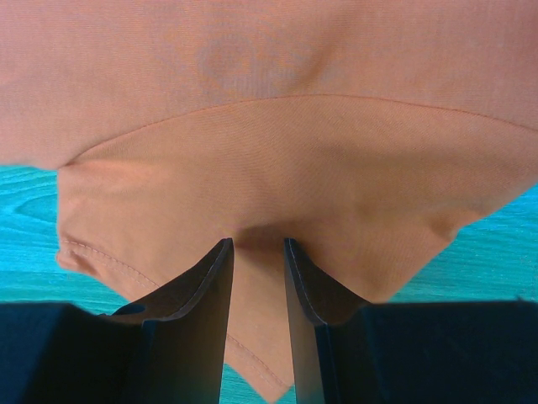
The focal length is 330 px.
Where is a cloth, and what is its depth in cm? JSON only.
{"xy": [356, 128], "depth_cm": 12.1}
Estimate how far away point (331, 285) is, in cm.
9.1
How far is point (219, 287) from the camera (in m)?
0.11
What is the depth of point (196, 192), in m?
0.15
